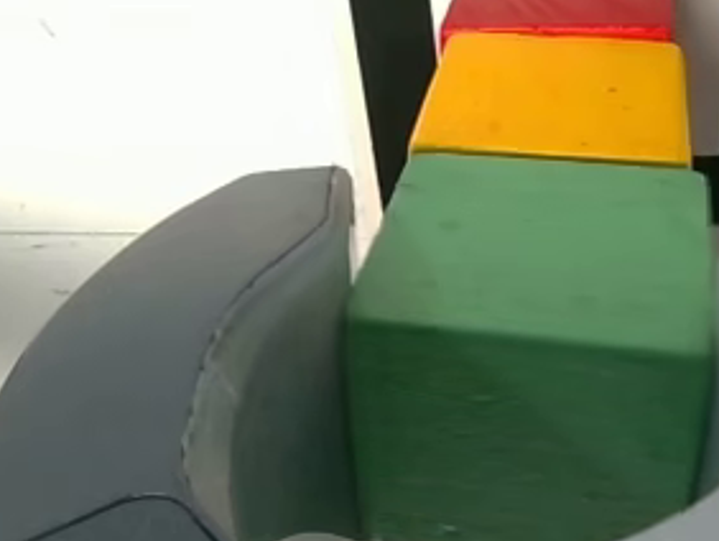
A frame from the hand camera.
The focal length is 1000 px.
<question>If I'm looking through this camera, how far away is the yellow cube near (554, 95), in centimetres?</question>
<answer>14.6 centimetres.</answer>
<question>Need the farther of the spot at pixel (391, 54) and the spot at pixel (103, 241) from the camera.</question>
<answer>The spot at pixel (103, 241).</answer>
<question>How much larger is the depth of the spot at pixel (123, 205) than that of the spot at pixel (172, 8), in centimetres?</question>
<answer>3.8 centimetres.</answer>
<question>Which of the spot at pixel (613, 52) and the spot at pixel (36, 54) is at the front, depth-wise?</question>
<answer>The spot at pixel (613, 52).</answer>
